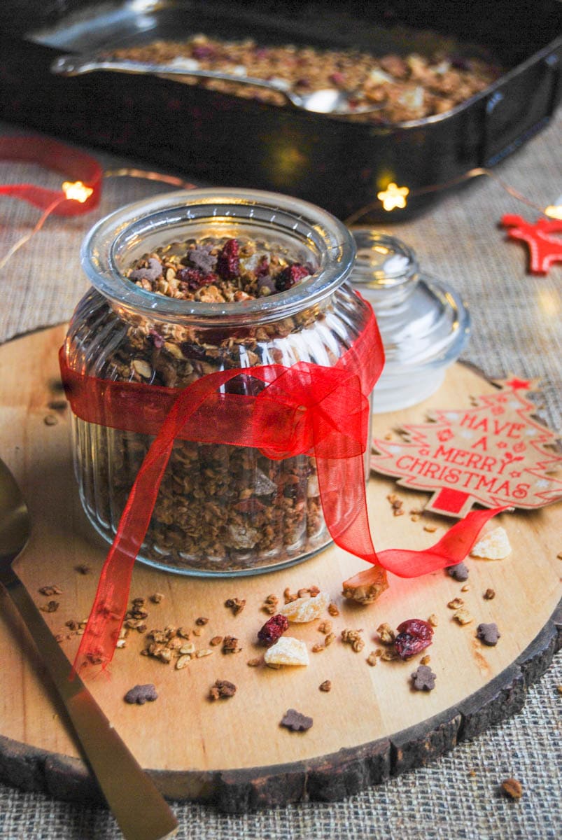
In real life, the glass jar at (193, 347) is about 12 cm long.
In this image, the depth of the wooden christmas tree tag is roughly 53 cm.
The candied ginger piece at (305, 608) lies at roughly 47 cm from the camera.
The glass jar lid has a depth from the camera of 57 cm.
